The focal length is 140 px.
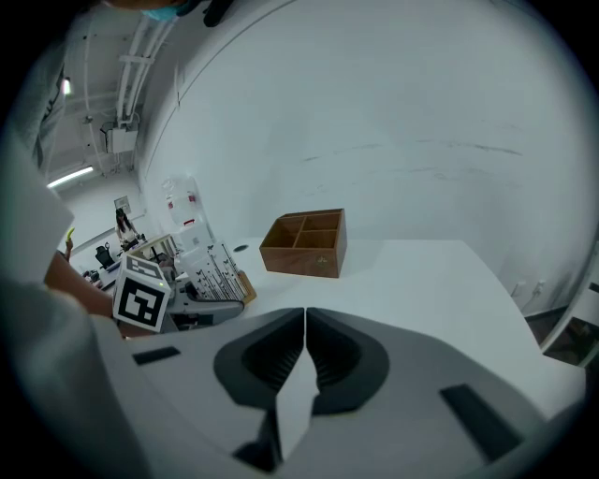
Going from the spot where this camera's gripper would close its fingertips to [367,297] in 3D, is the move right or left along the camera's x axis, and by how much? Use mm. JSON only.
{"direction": "right", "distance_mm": 124}

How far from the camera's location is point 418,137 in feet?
1.161

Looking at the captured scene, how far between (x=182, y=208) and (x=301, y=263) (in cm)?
132.1

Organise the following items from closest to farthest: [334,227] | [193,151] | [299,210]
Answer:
[334,227]
[299,210]
[193,151]

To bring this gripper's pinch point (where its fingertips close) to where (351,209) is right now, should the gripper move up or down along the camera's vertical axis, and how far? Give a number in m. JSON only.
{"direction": "up", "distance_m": 0.179}

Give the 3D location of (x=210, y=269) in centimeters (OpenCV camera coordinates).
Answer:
(-16.9, 5.8, 23.1)

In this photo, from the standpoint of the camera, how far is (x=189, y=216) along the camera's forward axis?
3.571 ft

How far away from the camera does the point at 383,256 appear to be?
32.7 cm

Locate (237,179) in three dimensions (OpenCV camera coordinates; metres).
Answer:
(-0.406, -0.374, 0.809)

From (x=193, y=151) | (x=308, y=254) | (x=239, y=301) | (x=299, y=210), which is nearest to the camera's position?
(x=239, y=301)

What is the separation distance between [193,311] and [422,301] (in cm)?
36.8

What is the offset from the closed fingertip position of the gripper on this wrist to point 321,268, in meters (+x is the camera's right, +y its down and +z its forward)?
(0.050, 0.013, 0.193)

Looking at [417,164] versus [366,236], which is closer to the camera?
[417,164]

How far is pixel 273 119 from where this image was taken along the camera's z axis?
0.559 metres

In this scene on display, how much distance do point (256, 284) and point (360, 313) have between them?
0.784 ft

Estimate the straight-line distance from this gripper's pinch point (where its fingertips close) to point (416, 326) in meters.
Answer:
0.194

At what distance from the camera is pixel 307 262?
30.6 cm

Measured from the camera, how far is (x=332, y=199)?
1.984 feet

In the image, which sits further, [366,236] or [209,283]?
[366,236]

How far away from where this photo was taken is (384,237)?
0.562m

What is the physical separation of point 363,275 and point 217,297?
0.299m

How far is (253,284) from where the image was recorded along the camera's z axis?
328 millimetres

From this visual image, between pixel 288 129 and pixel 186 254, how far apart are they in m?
0.649

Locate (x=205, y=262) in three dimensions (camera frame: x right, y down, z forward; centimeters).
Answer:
(-17.5, 4.4, 22.6)

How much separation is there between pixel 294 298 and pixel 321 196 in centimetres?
48.4

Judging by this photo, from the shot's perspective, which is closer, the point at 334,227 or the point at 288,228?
the point at 334,227

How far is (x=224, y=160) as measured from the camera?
79.9cm
